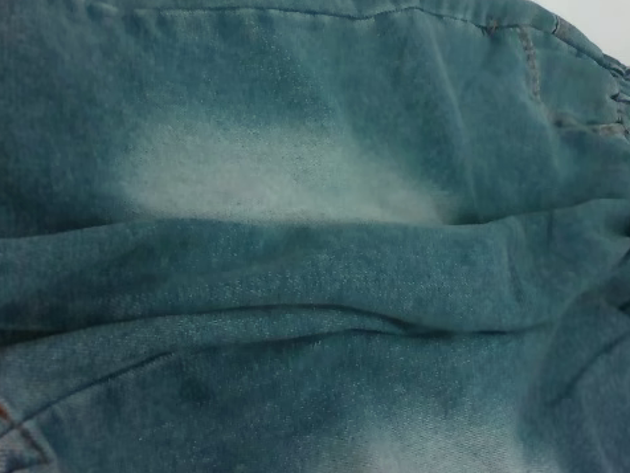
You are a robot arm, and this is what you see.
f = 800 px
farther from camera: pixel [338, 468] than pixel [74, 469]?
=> Yes
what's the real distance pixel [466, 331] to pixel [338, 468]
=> ~8.2 centimeters
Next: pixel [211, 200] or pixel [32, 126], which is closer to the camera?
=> Pixel [32, 126]
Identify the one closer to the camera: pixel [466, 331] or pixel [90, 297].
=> Pixel [90, 297]
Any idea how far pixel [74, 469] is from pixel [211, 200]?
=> ~10.9 centimeters
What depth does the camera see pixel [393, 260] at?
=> ~29.5 centimeters
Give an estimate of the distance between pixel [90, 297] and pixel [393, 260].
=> ~11.4 centimeters
